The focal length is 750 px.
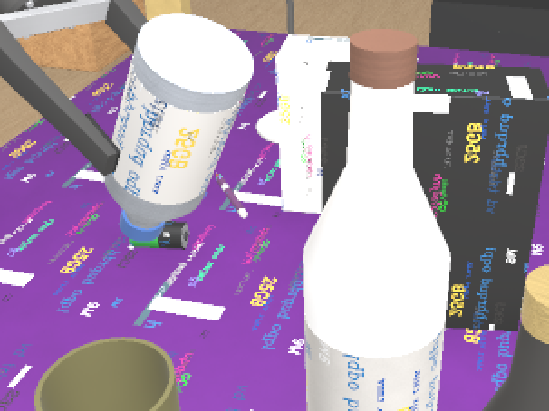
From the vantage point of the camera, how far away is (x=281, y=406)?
546mm

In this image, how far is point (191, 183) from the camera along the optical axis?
0.461 meters

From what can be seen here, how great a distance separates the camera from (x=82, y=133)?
45.5 centimetres

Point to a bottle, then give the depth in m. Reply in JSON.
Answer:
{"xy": [375, 312], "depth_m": 0.354}

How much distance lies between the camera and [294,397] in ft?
1.811

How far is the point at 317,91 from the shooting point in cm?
68.8

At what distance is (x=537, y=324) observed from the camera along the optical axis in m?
0.279

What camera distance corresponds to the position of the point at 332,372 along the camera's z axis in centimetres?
38.6
